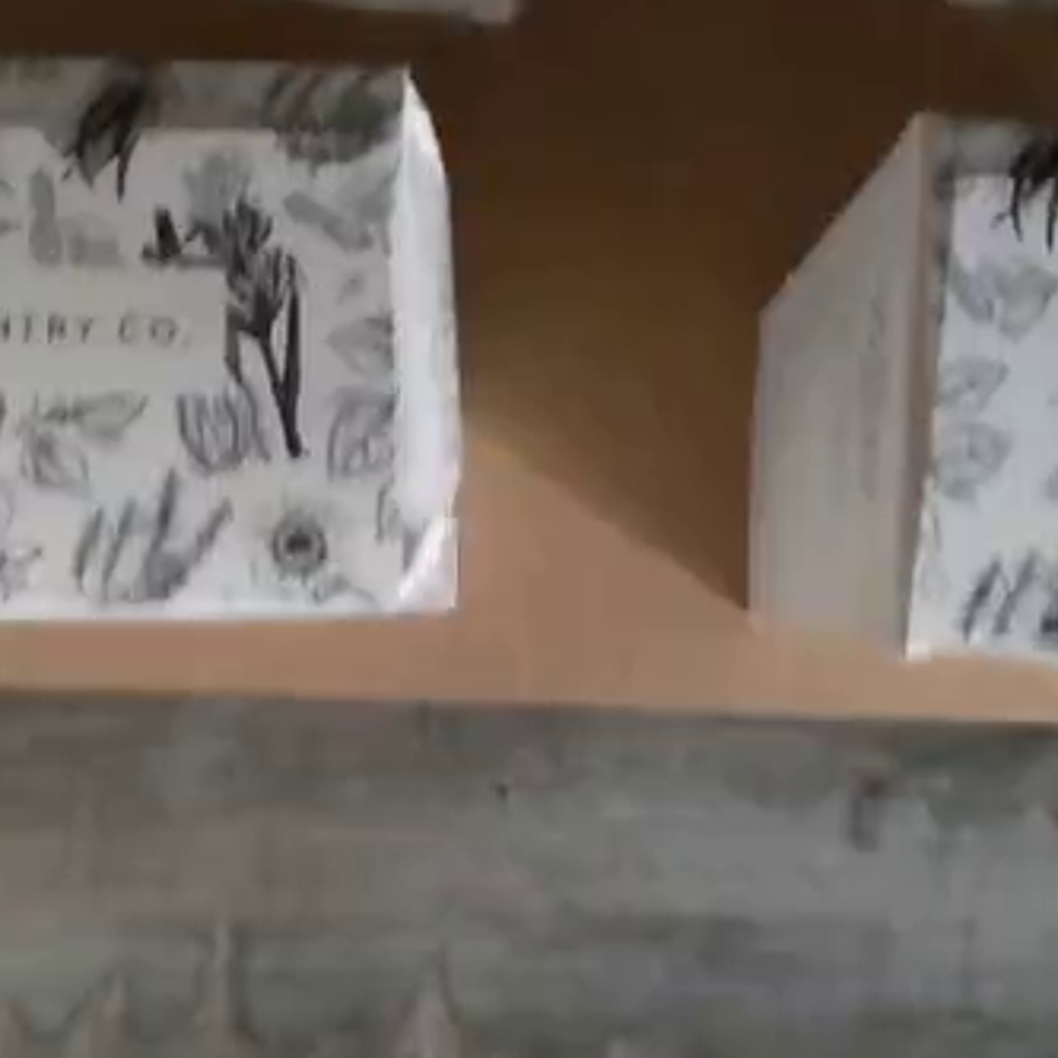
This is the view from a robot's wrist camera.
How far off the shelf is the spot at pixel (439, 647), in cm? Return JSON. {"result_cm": 0.0}
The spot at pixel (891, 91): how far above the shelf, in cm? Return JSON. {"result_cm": 0.0}
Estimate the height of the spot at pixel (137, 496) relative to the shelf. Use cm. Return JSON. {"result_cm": 18.5}
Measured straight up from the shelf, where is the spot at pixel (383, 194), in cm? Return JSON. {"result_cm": 18.9}
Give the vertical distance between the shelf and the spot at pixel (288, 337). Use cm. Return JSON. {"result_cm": 18.8}
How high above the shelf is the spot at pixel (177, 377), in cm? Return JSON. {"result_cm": 18.7}
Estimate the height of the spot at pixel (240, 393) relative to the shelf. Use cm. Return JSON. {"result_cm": 18.7}
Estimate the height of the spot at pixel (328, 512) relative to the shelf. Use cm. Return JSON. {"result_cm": 18.5}
